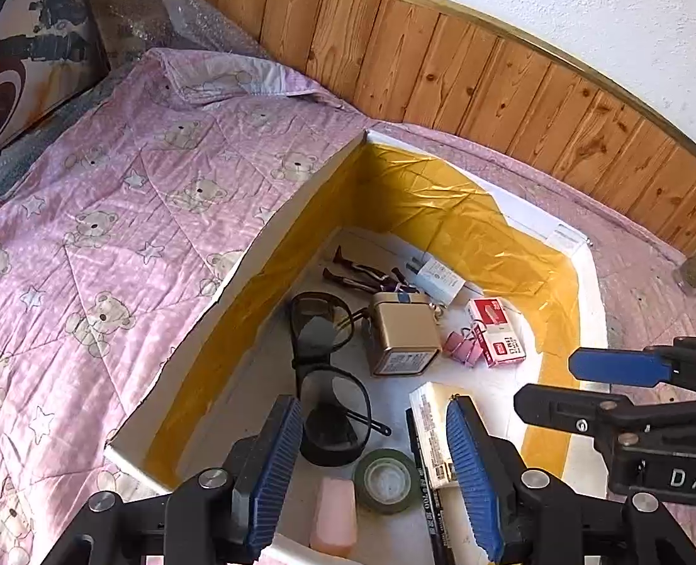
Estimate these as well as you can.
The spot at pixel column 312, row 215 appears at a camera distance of 30 centimetres.
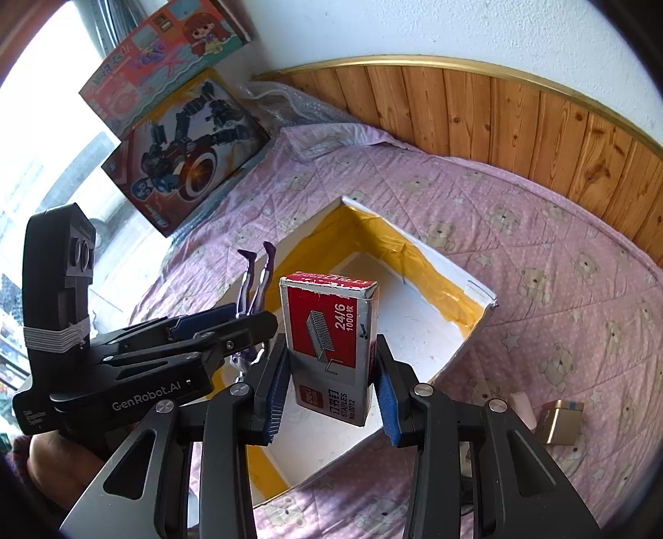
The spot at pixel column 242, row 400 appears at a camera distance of 7 centimetres.
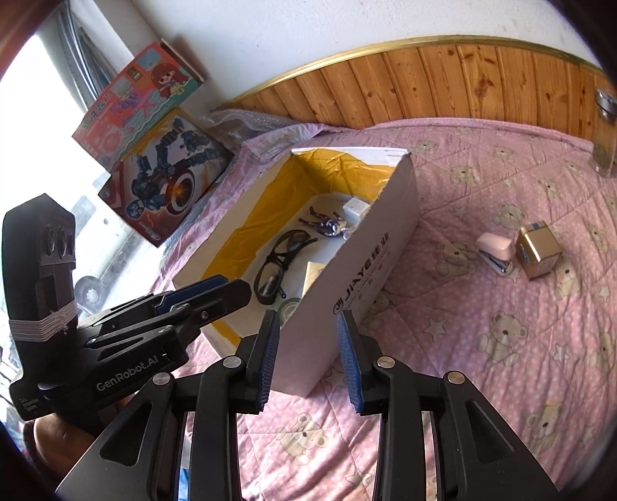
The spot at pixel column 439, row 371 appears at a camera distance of 20 centimetres.
